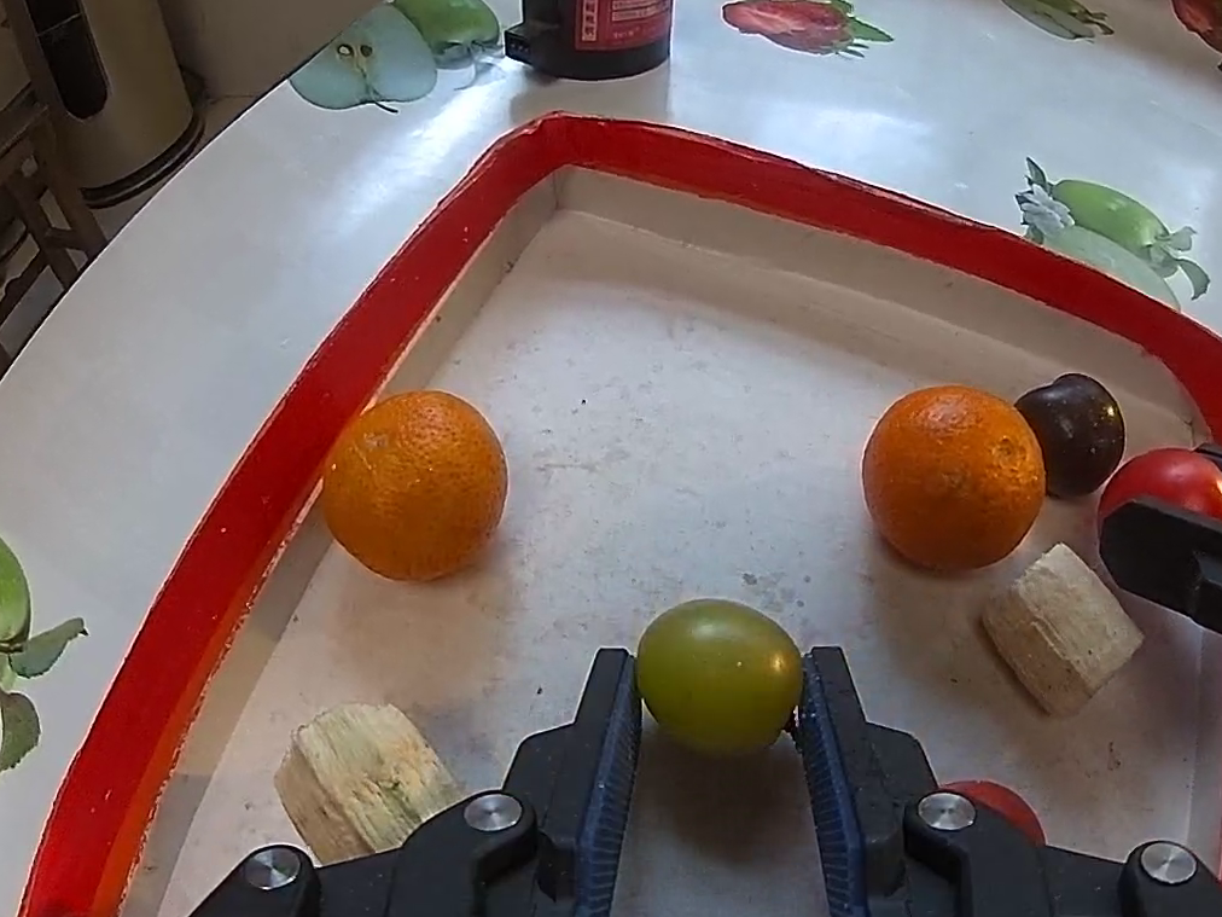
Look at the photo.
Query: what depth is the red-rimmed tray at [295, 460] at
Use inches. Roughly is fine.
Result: The red-rimmed tray at [295, 460] sits about 5 in away.
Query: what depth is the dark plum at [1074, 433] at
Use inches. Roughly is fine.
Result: The dark plum at [1074, 433] sits about 6 in away.
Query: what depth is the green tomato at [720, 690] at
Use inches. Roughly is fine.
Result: The green tomato at [720, 690] sits about 4 in away.
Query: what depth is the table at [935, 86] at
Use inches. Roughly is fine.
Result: The table at [935, 86] sits about 10 in away.
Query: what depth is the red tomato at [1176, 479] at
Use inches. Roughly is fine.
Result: The red tomato at [1176, 479] sits about 5 in away.
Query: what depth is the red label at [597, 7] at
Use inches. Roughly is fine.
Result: The red label at [597, 7] sits about 9 in away.
